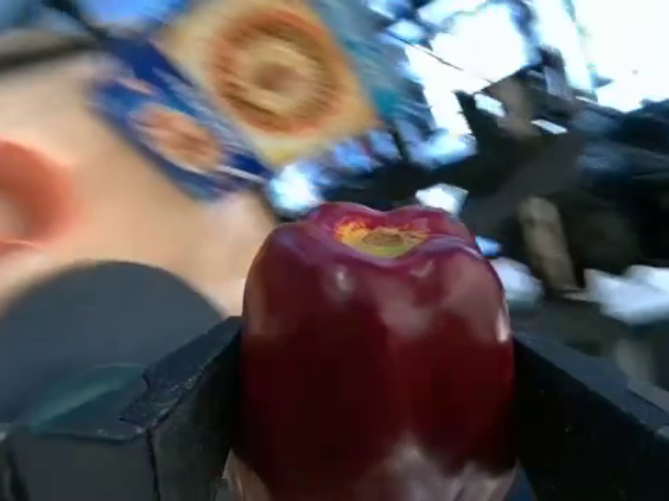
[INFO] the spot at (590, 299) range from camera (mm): 252
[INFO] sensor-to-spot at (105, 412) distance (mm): 60
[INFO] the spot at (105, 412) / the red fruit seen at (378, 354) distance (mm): 42
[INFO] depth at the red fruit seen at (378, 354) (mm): 76
